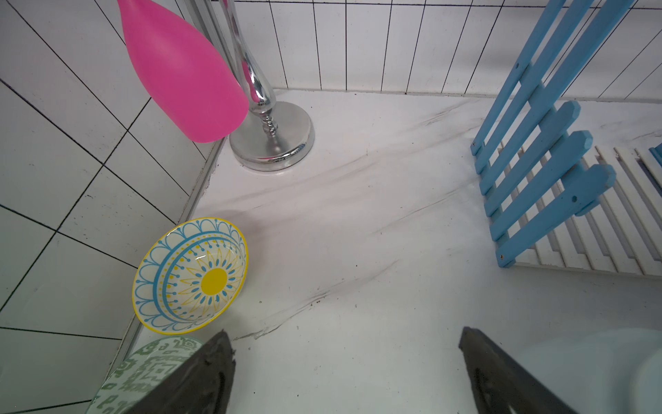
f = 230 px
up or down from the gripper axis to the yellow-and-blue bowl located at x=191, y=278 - down
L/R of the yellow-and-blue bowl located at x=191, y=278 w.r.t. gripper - left
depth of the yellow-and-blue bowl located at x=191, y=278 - 0.297 metres
